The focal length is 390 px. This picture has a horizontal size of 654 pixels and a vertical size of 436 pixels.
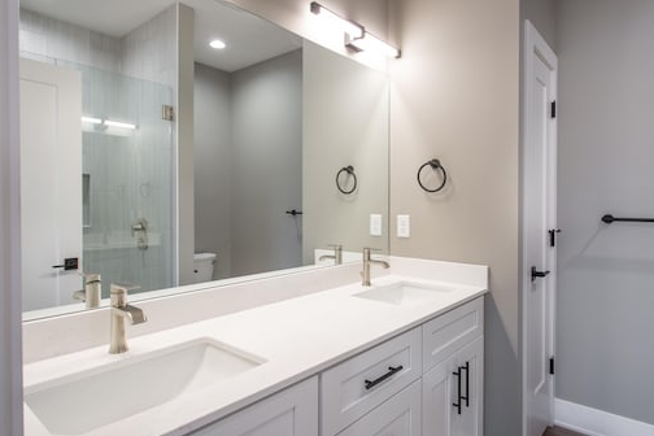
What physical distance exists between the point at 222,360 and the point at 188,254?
420 mm

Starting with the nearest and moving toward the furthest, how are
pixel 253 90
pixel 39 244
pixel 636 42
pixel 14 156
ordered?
1. pixel 14 156
2. pixel 39 244
3. pixel 253 90
4. pixel 636 42

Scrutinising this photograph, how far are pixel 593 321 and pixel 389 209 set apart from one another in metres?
1.29

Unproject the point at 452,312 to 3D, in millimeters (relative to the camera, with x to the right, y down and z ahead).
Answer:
(509, 381, 1571)

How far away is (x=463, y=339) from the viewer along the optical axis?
1.67m

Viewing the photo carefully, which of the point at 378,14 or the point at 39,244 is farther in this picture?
the point at 378,14

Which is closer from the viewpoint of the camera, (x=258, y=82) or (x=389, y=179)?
(x=258, y=82)

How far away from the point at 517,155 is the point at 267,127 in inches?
43.9

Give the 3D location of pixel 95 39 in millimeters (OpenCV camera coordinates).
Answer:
(-652, -504, 1115)

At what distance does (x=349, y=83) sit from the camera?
2.05m

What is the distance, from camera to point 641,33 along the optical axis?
196 cm

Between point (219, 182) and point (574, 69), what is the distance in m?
2.07

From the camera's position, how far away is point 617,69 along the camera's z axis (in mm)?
2033

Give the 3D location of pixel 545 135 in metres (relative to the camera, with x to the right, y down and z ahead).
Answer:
(1.21, -0.46, 2.11)

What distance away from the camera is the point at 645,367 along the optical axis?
1979 millimetres

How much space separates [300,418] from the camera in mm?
922

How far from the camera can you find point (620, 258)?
204cm

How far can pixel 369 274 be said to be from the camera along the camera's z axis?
1.94m

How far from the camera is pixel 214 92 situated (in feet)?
4.76

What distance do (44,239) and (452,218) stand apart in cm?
164

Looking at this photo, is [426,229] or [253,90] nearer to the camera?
[253,90]

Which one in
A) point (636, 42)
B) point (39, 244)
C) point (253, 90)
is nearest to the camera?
point (39, 244)

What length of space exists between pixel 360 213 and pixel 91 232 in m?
1.31
